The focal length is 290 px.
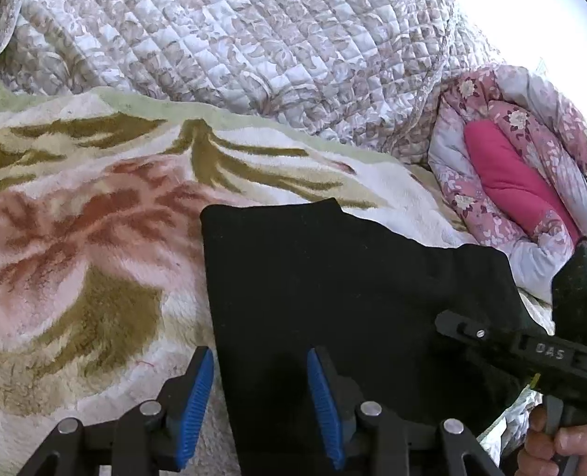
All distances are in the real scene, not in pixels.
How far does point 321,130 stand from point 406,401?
46.8 centimetres

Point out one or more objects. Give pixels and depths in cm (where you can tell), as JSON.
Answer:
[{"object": "pink floral quilt roll", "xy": [528, 163]}, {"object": "quilted beige bedspread", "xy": [239, 37], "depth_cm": 36.7}, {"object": "black pants", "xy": [336, 294], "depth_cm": 17.5}, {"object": "floral blanket", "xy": [44, 261], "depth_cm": 12.8}]

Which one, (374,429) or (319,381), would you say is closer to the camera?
(374,429)

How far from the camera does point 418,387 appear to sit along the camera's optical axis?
149 mm

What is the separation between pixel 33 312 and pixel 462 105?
2.369ft

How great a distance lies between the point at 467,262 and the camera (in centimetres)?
30.1

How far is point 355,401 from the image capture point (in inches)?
3.08

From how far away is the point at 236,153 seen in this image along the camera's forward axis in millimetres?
318

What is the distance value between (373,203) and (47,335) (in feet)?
1.079

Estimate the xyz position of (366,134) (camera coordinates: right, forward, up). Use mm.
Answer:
(148, 537, 210)

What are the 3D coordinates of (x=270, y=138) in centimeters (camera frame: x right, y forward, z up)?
(-2.6, 35.1, 12.9)

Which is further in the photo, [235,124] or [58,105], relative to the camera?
[235,124]

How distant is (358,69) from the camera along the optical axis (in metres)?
0.434

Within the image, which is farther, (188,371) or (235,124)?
(235,124)

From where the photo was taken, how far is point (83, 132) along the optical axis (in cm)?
22.3

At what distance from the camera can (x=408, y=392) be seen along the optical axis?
14.3cm

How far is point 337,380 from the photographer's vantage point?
90 mm

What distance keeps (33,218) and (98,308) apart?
10.9cm
